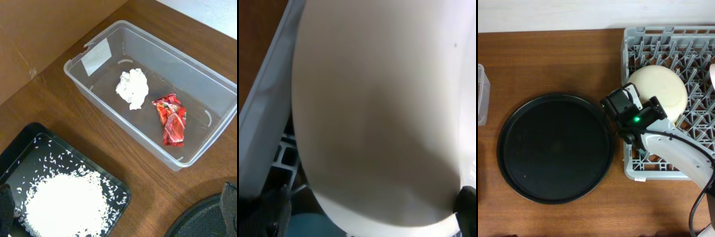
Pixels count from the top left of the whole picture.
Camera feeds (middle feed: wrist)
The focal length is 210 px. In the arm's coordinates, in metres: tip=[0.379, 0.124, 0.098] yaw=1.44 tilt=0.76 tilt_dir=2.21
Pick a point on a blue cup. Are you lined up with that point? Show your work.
Blue cup: at (307, 223)
Where the gripper would land if it went straight down: (372, 196)
Offset right in the image ≈ -0.002 m
Offset up in the image ≈ -0.042 m
Image right, in the arm's axes = (cos(yaw), sin(yaw)) = (cos(1.44), sin(1.44)) = (0.130, 0.991)
Image up, in the arm's axes = (-sin(yaw), cos(yaw)) = (-0.991, 0.130)
Move = offset right · image right + offset up · image up = -0.002 · (0.130, 0.991) + (-0.042) · (-0.991, 0.130) = (0.041, -0.007) m
Goal = tip + move = (0.379, 0.124) + (0.041, -0.007) = (0.420, 0.117) m
Length of the move = √(0.041² + (-0.007)²) = 0.042 m
Lined up (within 0.02 m)? 0.042 ≥ 0.02, so no
